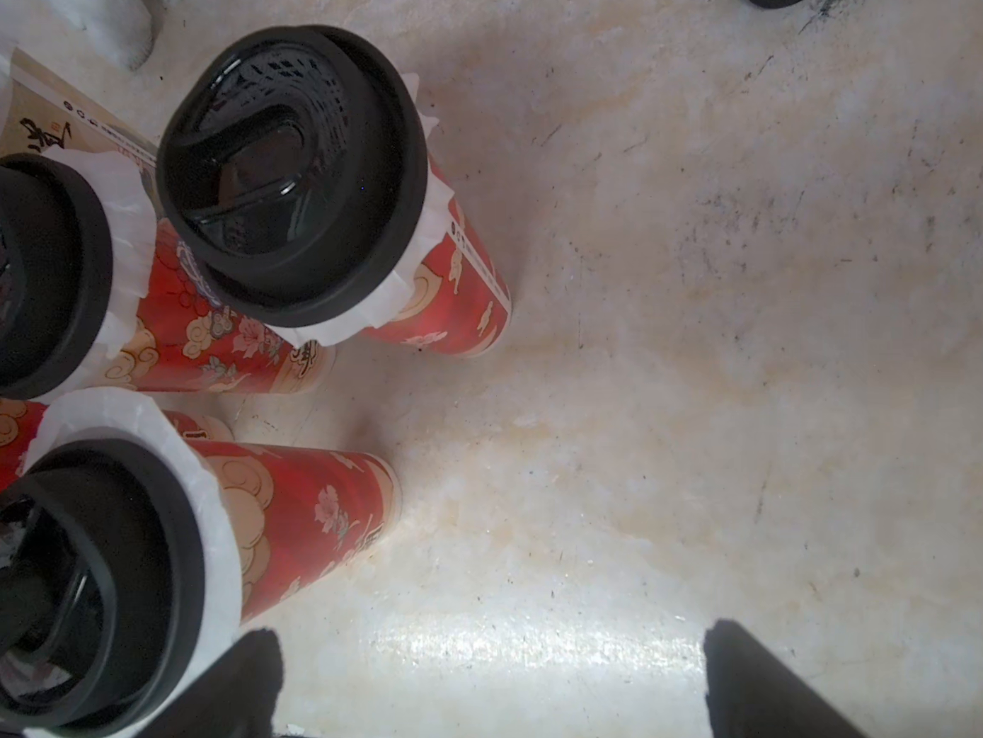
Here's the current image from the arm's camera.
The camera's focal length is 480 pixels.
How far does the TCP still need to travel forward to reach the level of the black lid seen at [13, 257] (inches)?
4.1 inches more.
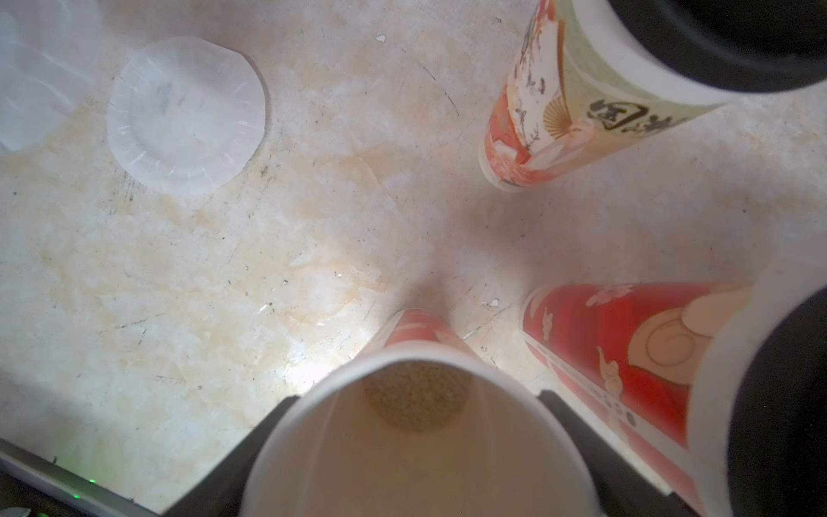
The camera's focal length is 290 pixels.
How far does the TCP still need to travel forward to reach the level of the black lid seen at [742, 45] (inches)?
0.7 inches more.
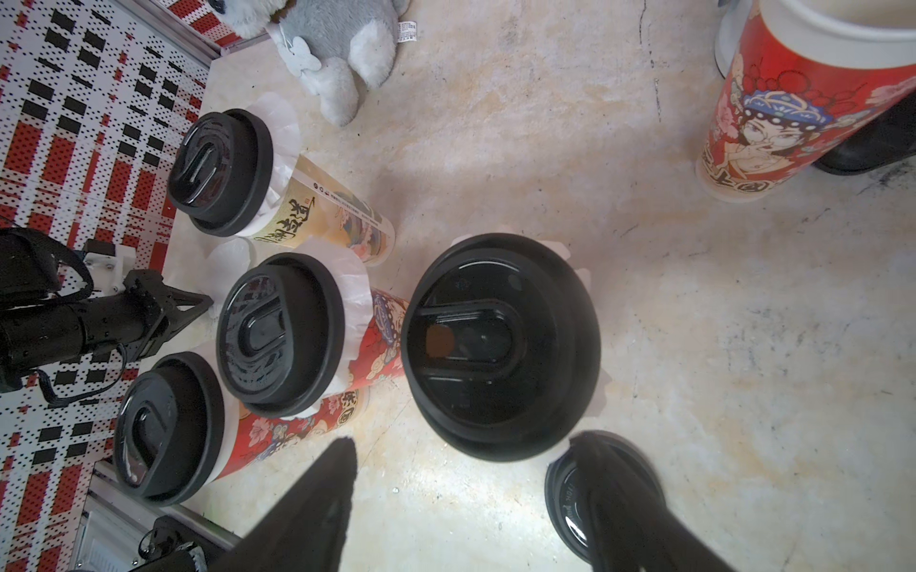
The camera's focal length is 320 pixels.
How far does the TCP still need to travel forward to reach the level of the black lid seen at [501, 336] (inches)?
1.7 inches more.
